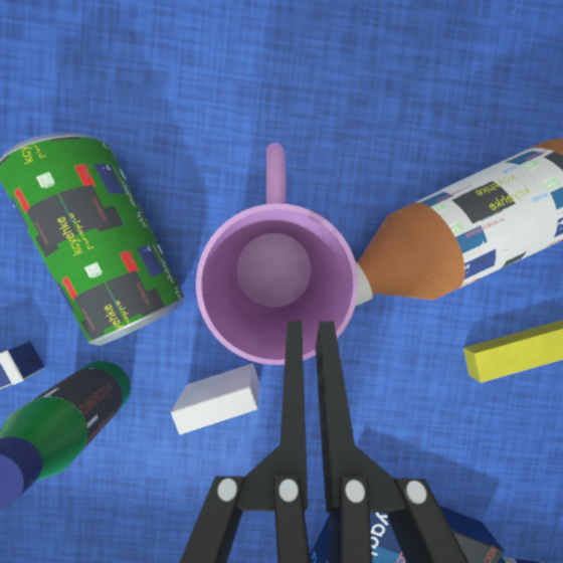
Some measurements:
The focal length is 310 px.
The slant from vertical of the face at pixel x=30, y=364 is 0 deg.
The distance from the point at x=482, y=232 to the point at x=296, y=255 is 124 mm.
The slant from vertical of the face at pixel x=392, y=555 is 90 deg.
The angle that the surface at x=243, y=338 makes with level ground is 88 deg.
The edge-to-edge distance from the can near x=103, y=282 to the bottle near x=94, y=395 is 30 mm.
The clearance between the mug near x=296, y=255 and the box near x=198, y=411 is 43 mm.
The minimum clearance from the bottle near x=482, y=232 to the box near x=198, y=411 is 90 mm.
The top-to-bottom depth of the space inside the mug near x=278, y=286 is 100 mm.
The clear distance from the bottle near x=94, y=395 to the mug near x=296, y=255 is 109 mm.
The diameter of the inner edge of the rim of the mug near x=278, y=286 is 72 mm.
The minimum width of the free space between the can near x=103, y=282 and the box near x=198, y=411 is 62 mm.
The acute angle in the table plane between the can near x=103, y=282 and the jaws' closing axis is 65 deg.
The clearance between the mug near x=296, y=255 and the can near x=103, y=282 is 31 mm.
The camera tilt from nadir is 7 deg.
